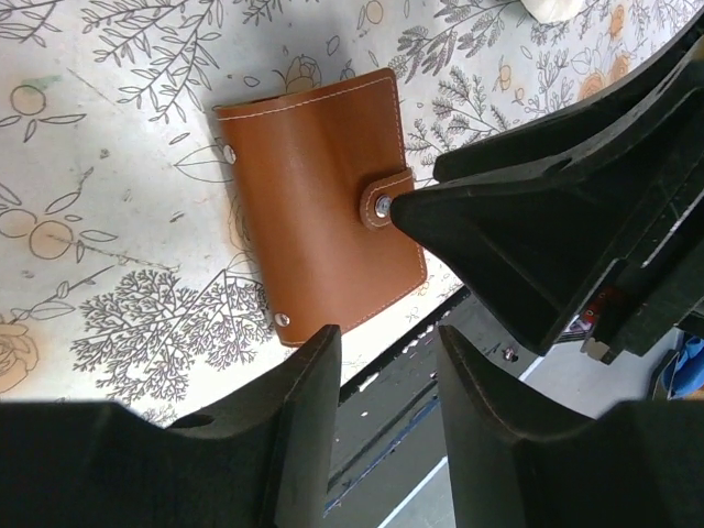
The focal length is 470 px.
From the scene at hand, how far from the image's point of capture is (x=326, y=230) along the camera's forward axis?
0.19 meters

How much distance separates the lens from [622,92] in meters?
0.14

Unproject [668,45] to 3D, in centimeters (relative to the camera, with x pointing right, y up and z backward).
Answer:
(9.6, 6.6, -13.4)

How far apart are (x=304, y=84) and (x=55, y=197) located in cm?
9.7

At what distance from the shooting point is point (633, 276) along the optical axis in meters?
0.13

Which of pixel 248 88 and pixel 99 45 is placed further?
pixel 248 88

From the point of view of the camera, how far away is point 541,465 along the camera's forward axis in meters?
0.05

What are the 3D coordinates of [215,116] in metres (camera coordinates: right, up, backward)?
(-0.049, 0.054, -0.177)

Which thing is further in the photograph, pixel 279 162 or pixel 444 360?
pixel 279 162

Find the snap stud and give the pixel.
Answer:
(382,205)

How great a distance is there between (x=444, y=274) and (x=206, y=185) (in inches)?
6.19

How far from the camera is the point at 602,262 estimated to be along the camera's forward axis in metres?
0.12

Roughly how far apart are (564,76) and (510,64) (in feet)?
0.20

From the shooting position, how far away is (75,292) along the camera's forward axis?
168 mm

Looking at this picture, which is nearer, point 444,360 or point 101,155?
point 444,360

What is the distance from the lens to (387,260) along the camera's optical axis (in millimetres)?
221

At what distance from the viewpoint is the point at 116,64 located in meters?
0.15

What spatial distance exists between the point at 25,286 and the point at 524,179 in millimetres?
158
